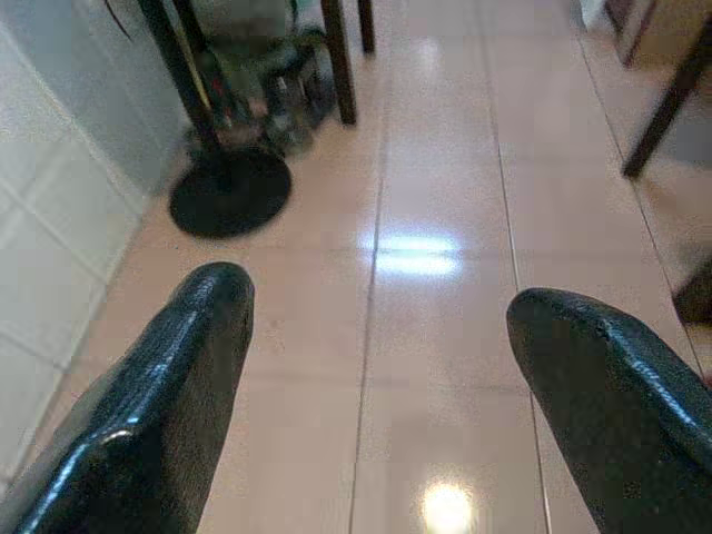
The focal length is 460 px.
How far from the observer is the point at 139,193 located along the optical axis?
107.3cm

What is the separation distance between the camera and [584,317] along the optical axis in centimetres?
7.7

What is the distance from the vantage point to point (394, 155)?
1.19m

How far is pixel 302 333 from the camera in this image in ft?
3.03

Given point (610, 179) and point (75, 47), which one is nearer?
point (75, 47)

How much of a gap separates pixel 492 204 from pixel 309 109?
0.52 m

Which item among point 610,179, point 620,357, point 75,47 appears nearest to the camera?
point 620,357

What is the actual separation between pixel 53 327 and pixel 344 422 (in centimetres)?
57.2

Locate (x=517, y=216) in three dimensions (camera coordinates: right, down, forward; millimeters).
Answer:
(360, -112, 1032)

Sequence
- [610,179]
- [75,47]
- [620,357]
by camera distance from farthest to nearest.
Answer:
[610,179]
[75,47]
[620,357]

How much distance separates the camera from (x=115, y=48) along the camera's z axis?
38.15 inches

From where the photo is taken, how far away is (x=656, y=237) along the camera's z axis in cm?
95.8

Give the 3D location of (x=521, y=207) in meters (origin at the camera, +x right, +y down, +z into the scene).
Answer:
(0.373, -0.134, 1.046)

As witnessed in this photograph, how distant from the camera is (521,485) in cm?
73.1

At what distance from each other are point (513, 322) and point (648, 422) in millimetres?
44

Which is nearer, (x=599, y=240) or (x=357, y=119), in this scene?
(x=599, y=240)

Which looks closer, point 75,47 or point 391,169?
point 75,47

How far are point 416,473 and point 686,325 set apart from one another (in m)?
0.58

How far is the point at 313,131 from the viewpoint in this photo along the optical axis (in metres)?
1.23

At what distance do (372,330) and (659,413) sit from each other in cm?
85.8

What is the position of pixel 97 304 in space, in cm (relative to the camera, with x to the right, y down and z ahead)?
(-55.2, 8.1, 95.4)

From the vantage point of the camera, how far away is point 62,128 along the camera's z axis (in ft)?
2.79

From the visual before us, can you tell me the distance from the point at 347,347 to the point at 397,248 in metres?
0.26
